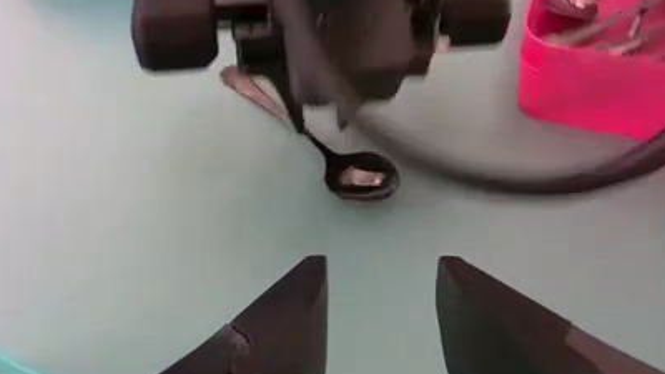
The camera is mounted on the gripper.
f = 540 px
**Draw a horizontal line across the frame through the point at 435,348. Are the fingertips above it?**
Yes.

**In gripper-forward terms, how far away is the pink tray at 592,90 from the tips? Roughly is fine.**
212 millimeters.

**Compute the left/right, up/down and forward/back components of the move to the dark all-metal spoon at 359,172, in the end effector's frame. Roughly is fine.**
Right by 4 millimeters; down by 46 millimeters; forward by 204 millimeters.

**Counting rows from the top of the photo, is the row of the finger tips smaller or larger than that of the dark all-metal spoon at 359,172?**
Larger.

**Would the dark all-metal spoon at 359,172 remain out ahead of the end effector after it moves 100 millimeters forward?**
Yes.

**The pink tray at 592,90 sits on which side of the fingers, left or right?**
Right.

